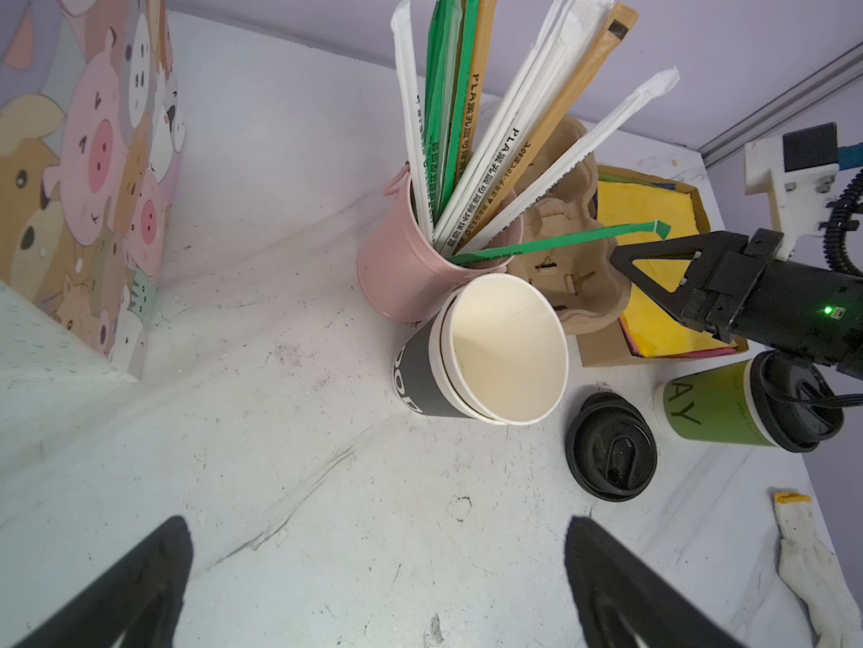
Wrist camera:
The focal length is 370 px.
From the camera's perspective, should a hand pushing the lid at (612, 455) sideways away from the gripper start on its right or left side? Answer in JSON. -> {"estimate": "left"}
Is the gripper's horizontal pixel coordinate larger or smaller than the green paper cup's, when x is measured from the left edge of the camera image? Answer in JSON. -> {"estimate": "smaller"}
